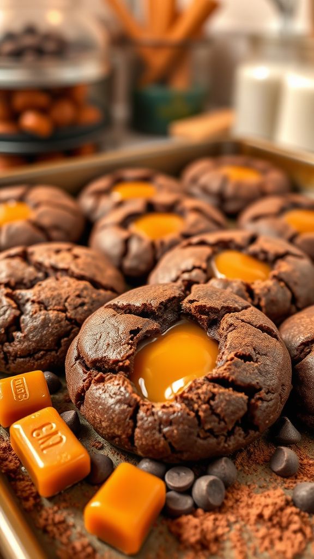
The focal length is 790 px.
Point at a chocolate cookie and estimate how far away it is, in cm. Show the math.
Pixel: (204, 397)
Opposite edges: (67, 369), (290, 379)
Span in the image = sqrt((290 - 67)**2 + (379 - 369)**2) = 223 px
Actual span ~ 7.7 cm
Depth = focal length * actual span / span in the image = 790 * 7.7 / 223 = 27.3 cm
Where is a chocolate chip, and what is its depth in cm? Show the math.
Pixel: (208, 492)
Opposite edges: (208, 475), (208, 510)
Span in the image = 510 - 475 = 35 px
Actual span ~ 1.1 cm
Depth = focal length * actual span / span in the image = 790 * 1.1 / 35 = 24.8 cm
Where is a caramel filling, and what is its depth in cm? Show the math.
Pixel: (173, 362)
Opposite edges: (137, 388), (207, 336)
Span in the image = sqrt((207 - 137)**2 + (388 - 336)**2) = 87 px
Actual span ~ 3.1 cm
Depth = focal length * actual span / span in the image = 790 * 3.1 / 87 = 28.1 cm
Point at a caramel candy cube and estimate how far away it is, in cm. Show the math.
Pixel: (49, 451)
Opposite edges: (26, 416), (71, 485)
Span in the image = sqrt((71 - 26)**2 + (485 - 416)**2) = 82 px
Actual span ~ 2.7 cm
Depth = focal length * actual span / span in the image = 790 * 2.7 / 82 = 26.0 cm
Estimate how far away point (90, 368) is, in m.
0.281
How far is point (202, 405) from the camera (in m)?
0.262
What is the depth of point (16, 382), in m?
0.287
